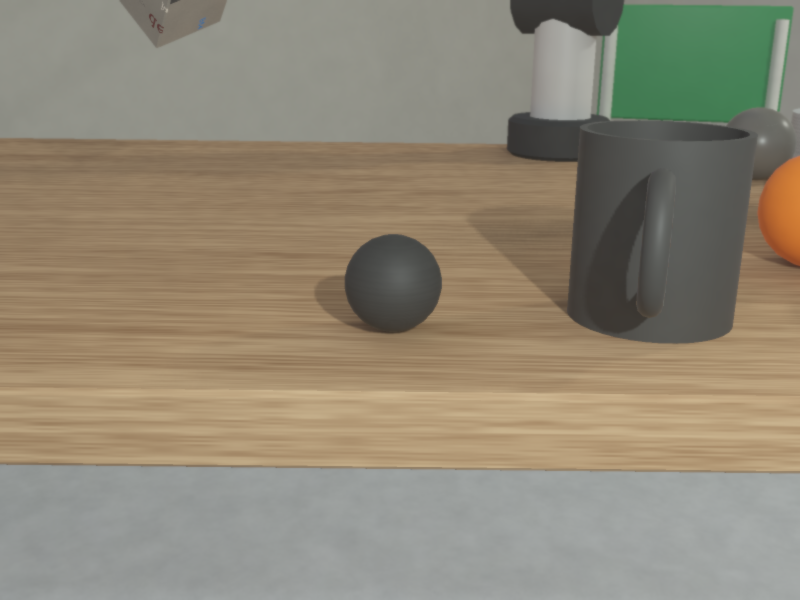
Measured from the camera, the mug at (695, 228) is 35.0 cm away.
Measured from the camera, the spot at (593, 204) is 36.6 cm away.
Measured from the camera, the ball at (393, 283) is 35.0 cm away.
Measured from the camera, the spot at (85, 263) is 46.7 cm away.
